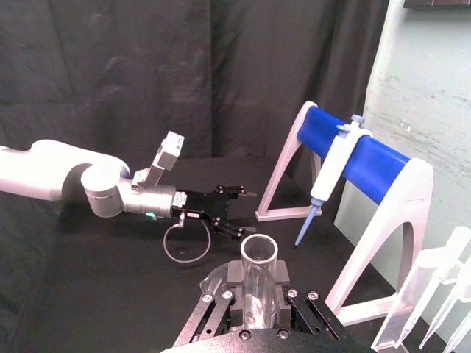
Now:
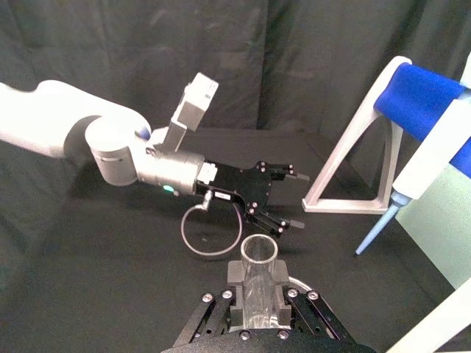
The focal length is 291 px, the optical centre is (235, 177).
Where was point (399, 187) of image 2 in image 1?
[314, 194]
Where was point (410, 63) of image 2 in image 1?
[316, 106]
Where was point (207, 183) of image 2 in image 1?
[180, 207]
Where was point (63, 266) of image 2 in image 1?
[68, 289]
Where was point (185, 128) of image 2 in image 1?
[163, 169]
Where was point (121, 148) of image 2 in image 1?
[111, 188]
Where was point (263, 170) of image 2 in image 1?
[221, 192]
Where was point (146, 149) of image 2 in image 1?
[132, 186]
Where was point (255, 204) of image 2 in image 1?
[218, 218]
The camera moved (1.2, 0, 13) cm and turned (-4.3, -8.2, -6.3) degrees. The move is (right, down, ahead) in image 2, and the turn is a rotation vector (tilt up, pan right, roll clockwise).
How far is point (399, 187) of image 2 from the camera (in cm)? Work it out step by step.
Match in image 1: (314, 194)
Lens distortion: small
Corrected for the turn = (314, 194) rotated by (4.3, 8.2, 6.3) degrees = (359, 184)
Parallax in x = 359 − 399 = -40 px
Pixels from centre = 359 − 235 = 124 px
Depth = (focal length × move right − pixels from centre × move ahead) / parallax = (291 × 1.2 − 124 × 13) / (-40) = (349.2 − 1612) / (-40) = -1262.8 / (-40) = 31.6 cm
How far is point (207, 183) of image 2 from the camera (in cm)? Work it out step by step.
Match in image 1: (180, 207)
Lens distortion: small
Corrected for the turn = (180, 207) rotated by (4.3, 8.2, 6.3) degrees = (221, 181)
Parallax in x = 221 − 207 = 14 px
Pixels from centre = 221 − 235 = -14 px
Depth = (focal length × move right − pixels from centre × move ahead) / parallax = (291 × 1.2 − (-14) × 13) / 14 = (349.2 − (-182)) / 14 = 531.2 / 14 = 37.9 cm
